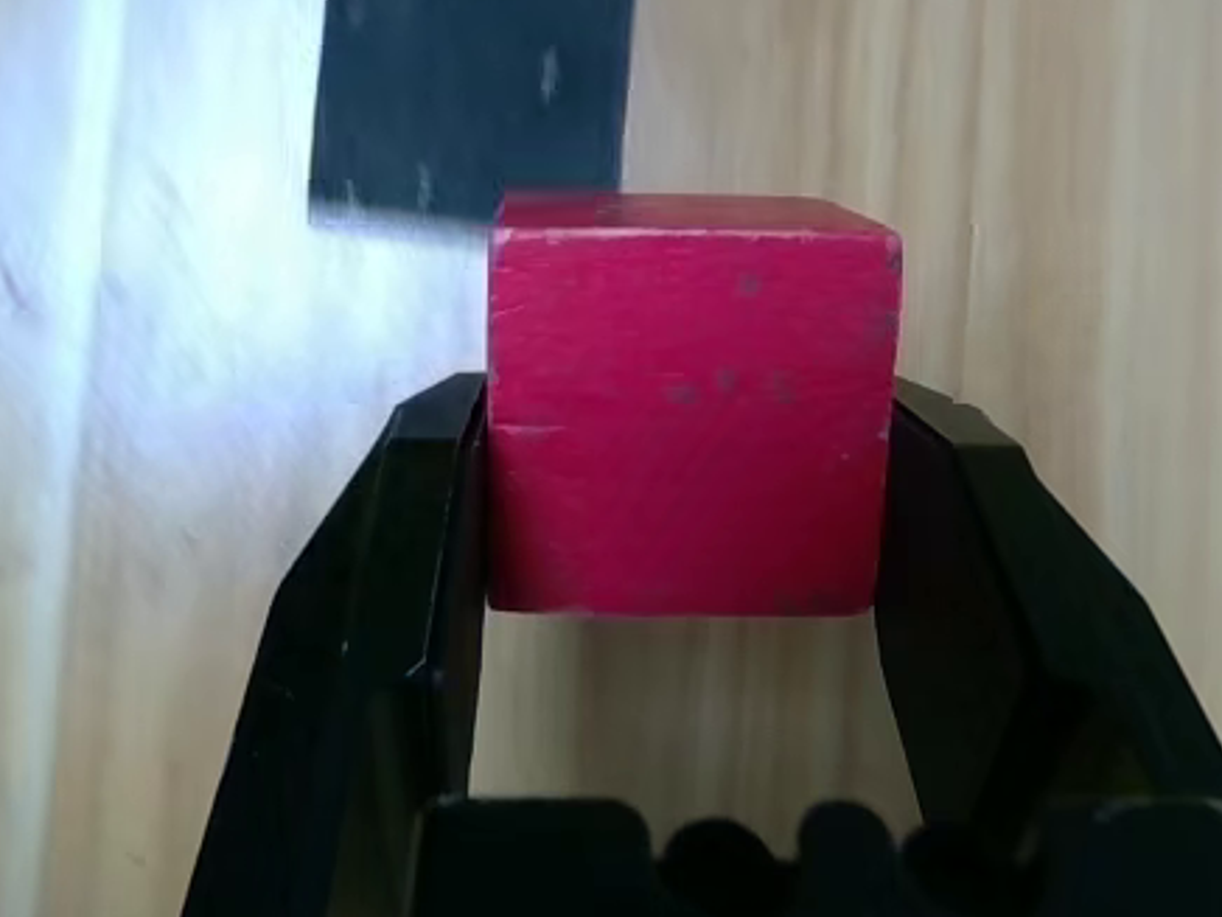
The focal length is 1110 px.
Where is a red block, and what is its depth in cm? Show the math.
Position in the image: (690, 346)
Endpoints: (489, 406), (889, 406)
Size in the image = 889 − 489 = 400 px
Actual size ≈ 4.0 cm
Distance from the camera = focal length × actual size ÷ size in the image = 1110 × 4.0 ÷ 400 = 11.1 cm
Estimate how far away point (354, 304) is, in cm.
17.6
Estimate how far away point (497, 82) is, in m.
0.179
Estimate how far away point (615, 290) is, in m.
0.108
